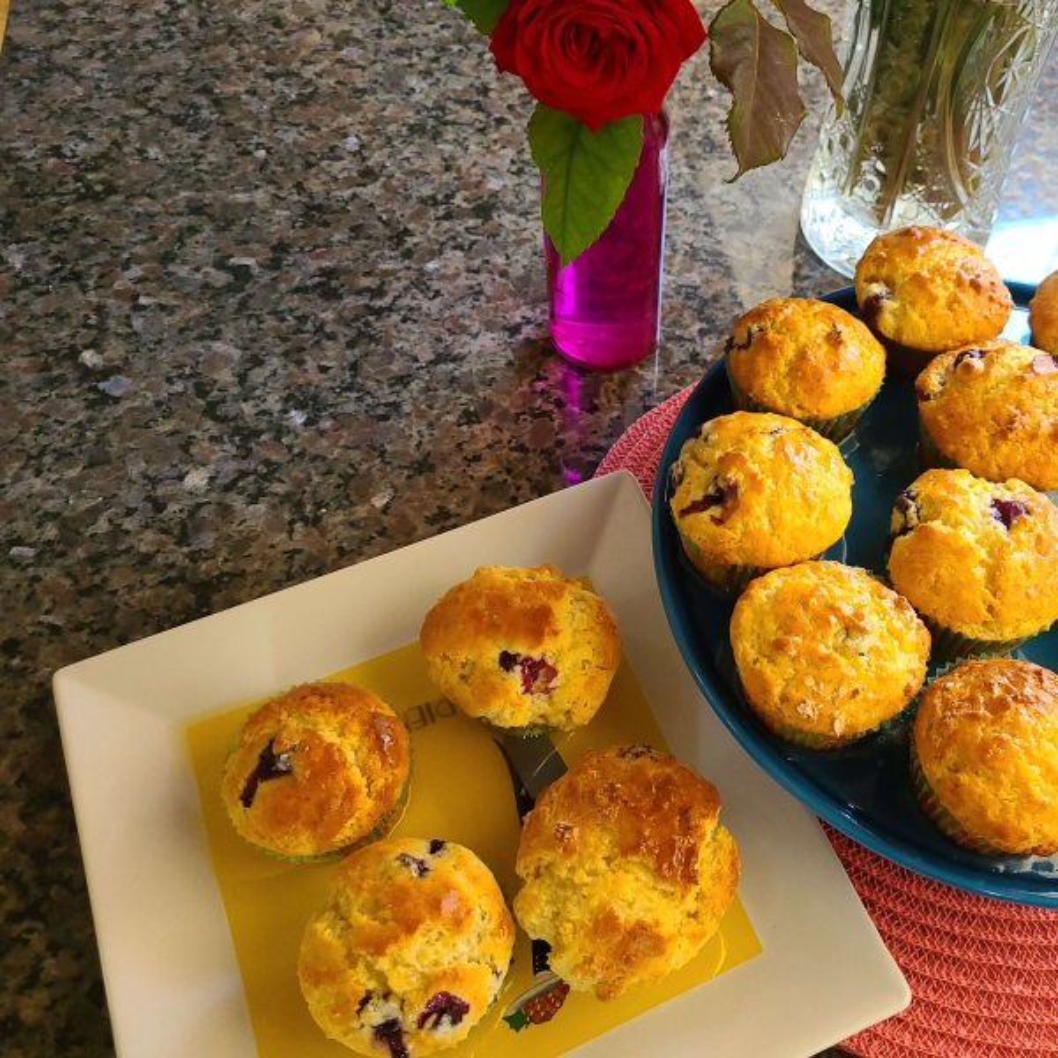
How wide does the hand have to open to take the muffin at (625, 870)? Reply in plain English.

Looks like 3.0 in.

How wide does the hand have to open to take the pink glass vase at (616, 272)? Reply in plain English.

Looks like 2.1 in.

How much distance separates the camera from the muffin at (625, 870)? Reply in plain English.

Around 20.6 in.

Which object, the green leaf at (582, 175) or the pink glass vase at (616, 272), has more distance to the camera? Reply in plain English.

The more distant is the pink glass vase.

